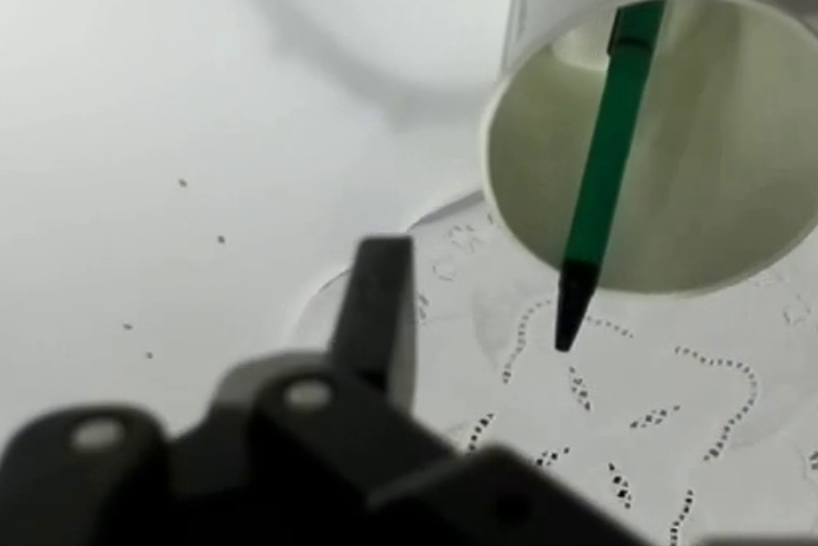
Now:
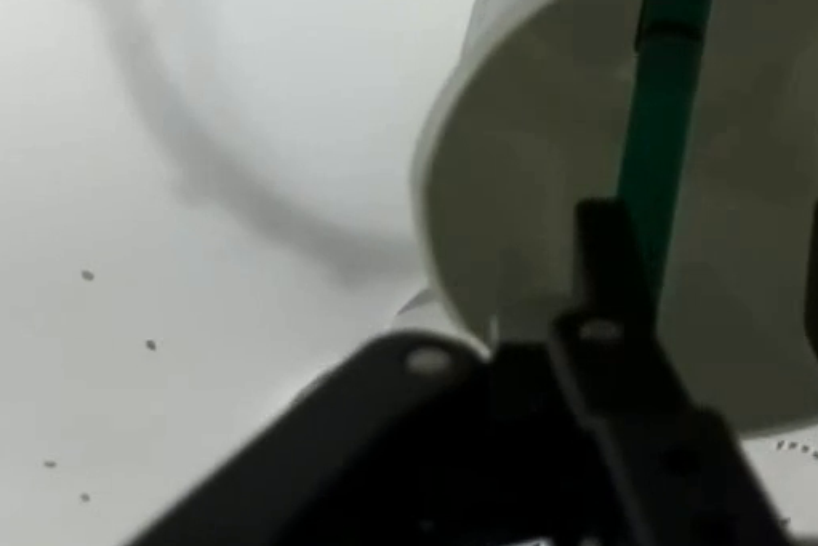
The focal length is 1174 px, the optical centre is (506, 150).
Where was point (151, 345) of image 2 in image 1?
[220, 238]
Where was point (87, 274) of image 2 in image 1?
[181, 182]
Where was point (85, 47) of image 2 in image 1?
[214, 14]
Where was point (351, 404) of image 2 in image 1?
on the gripper
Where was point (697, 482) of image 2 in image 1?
on the gripper
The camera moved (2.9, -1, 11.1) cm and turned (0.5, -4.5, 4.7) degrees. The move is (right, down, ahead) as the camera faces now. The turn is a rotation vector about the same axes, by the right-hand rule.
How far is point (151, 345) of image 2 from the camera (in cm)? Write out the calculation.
Match in image 1: (220, 238)
Lens distortion: small
Without the rotation = (220, 238) rotated by (-0.5, 4.5, -4.7) degrees = (324, 266)
Parallax in x = 324 − 151 = 173 px
Pixels from centre = 324 − 506 = -182 px
Depth = (focal length × move right − pixels from centre × move ahead) ÷ parallax = (1174 × 2.9 − (-182) × 11.1) ÷ 173 = (3404.6 − (-2020.2)) ÷ 173 = 5424.8 ÷ 173 = 31.4 cm
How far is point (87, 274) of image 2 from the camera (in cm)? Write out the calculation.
Match in image 1: (181, 182)
Lens distortion: small
Without the rotation = (181, 182) rotated by (-0.5, 4.5, -4.7) degrees = (282, 214)
Parallax in x = 282 − 87 = 195 px
Pixels from centre = 282 − 506 = -224 px
Depth = (focal length × move right − pixels from centre × move ahead) ÷ parallax = (1174 × 2.9 − (-224) × 11.1) ÷ 195 = (3404.6 − (-2486.4)) ÷ 195 = 5891 ÷ 195 = 30.2 cm
